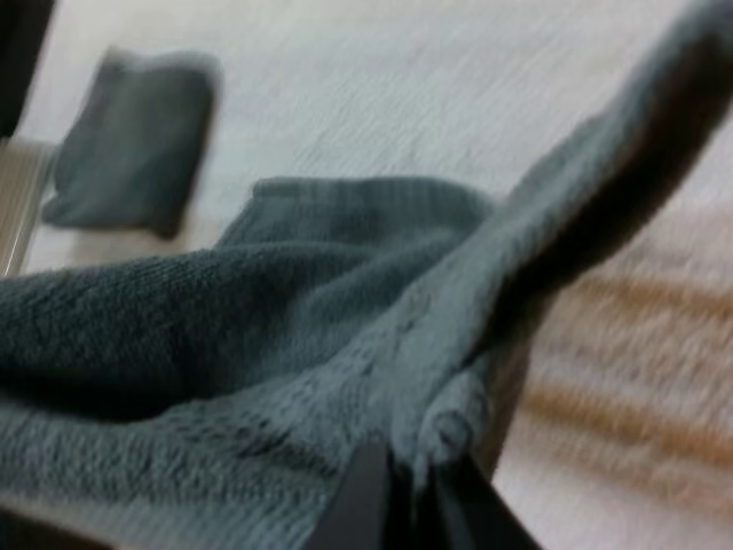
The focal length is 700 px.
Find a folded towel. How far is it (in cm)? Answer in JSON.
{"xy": [132, 143], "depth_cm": 51.8}
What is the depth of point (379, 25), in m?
0.449
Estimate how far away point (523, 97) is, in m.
0.394
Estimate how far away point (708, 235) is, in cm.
33.4
